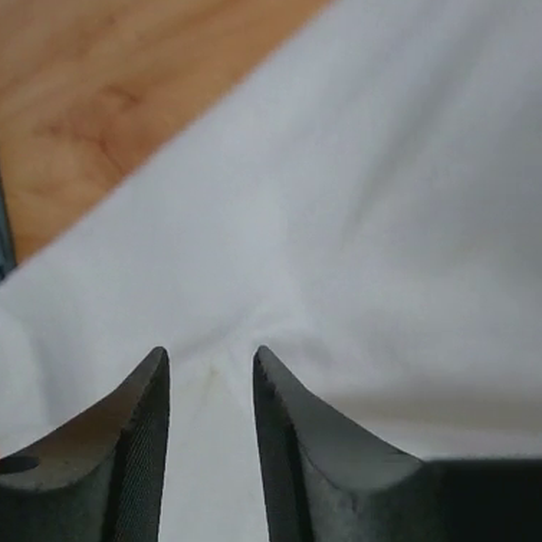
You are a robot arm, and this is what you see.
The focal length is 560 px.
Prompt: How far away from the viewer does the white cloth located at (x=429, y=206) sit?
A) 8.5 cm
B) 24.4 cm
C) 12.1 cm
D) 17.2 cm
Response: D)

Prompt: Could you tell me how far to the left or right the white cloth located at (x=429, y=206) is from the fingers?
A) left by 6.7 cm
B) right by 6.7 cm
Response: B)

